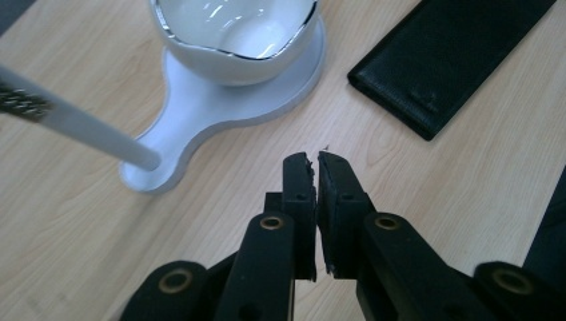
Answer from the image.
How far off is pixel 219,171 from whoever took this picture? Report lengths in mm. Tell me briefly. Roughly 267 mm from the viewpoint.
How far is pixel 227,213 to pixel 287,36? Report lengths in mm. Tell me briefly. That's roughly 175 mm.
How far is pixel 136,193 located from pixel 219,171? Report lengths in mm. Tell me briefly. Estimated: 82 mm.
